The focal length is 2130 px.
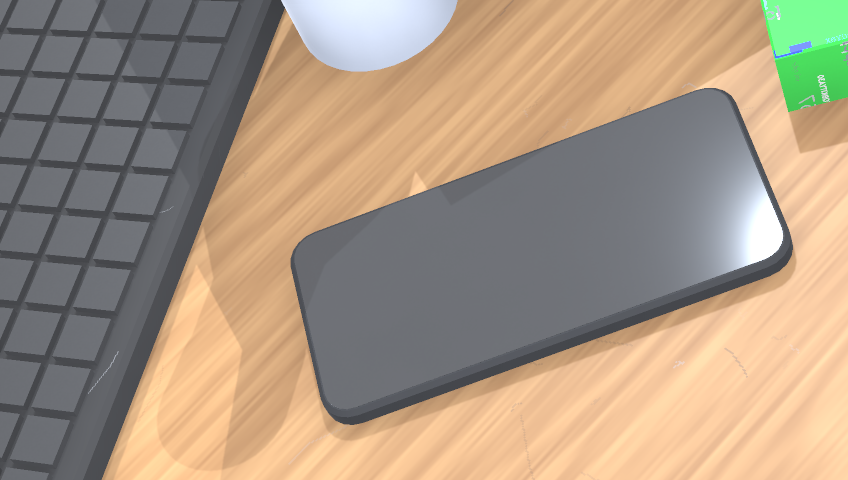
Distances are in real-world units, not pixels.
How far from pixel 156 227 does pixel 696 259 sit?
0.609ft

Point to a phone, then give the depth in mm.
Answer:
(537, 255), 673 mm

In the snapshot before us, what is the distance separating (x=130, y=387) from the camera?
695 mm

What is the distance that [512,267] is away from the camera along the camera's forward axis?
2.210ft

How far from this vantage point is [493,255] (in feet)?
2.23

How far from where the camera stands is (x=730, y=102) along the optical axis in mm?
685

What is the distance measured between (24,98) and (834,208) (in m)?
0.29

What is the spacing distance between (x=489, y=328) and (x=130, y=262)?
0.422 feet

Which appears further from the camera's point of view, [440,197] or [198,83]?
[198,83]

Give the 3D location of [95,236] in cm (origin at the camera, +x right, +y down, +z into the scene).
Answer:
(-11.1, -0.1, 72.2)

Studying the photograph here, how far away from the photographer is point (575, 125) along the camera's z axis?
0.71 meters

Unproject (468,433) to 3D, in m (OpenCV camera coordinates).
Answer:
(0.014, 0.059, 0.654)

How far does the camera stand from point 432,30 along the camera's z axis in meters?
0.74

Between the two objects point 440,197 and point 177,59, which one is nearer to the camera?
point 440,197

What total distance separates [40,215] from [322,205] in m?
0.10

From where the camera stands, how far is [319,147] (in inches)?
28.97

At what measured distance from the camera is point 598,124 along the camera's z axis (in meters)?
0.71
